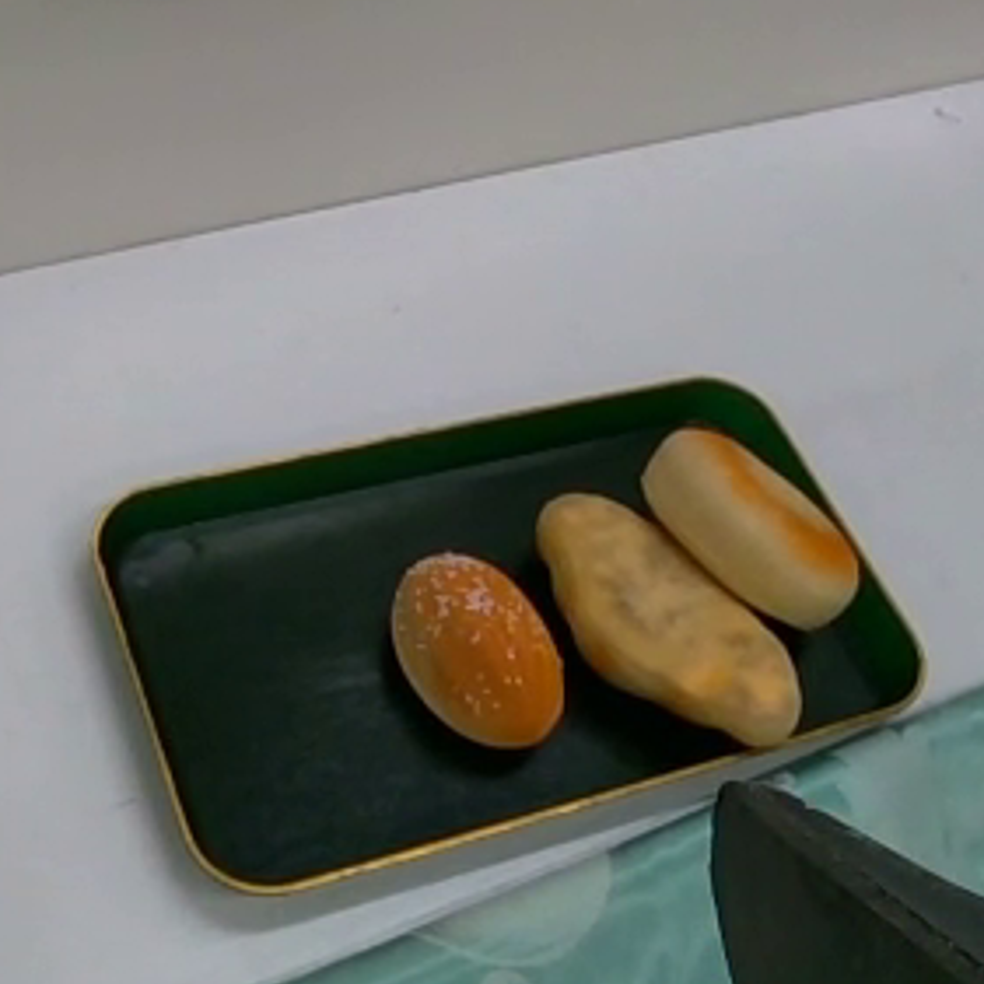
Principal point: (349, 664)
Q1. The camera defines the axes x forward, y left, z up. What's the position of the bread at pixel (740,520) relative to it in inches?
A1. (20.7, -5.9, 2.2)

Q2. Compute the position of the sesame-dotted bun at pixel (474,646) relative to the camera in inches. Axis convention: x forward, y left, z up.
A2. (20.1, -1.8, 0.3)

